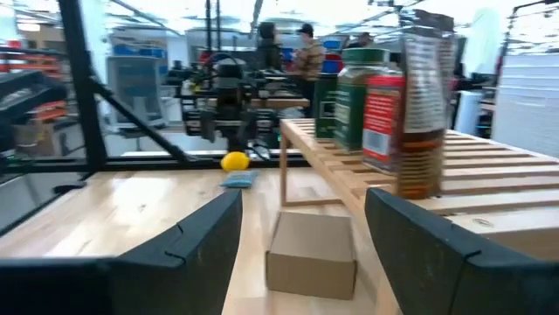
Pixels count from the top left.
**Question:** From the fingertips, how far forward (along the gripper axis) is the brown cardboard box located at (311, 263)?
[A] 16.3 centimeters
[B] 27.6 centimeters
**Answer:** A

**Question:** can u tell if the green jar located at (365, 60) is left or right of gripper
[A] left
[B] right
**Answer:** B

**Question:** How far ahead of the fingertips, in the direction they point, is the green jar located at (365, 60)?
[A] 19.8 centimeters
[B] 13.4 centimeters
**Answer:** A

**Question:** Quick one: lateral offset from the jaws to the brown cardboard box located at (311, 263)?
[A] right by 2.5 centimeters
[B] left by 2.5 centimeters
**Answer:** A

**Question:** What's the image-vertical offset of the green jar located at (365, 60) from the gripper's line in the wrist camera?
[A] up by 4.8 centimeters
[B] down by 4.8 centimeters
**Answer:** A

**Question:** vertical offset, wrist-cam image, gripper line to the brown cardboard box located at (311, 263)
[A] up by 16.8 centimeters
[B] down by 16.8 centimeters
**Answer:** B

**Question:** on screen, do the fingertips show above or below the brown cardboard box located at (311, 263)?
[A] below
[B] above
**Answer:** B

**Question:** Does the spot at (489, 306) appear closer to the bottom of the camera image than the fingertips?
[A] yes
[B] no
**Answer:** A

